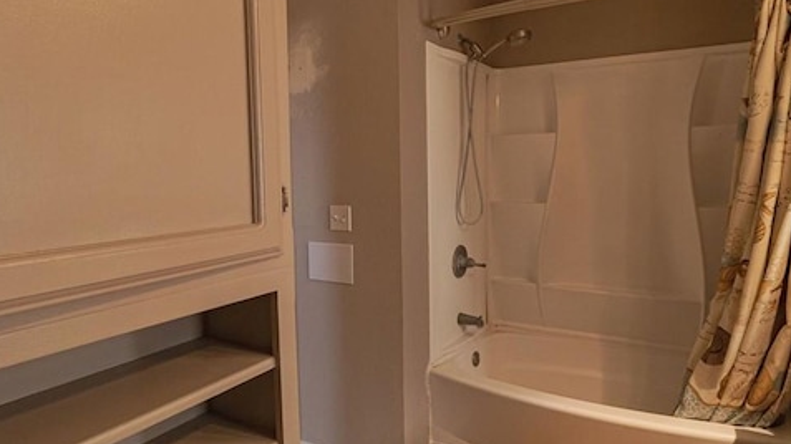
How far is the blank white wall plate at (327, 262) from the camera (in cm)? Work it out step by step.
Edges: (307, 262), (354, 262)
Real span ≈ 22.0 cm
Span in pixels = 354 - 307 = 47 px
Focal length ≈ 470 px
Depth = focal length × real span / span in pixels = 470 × 22.0 / 47 = 220.0 cm
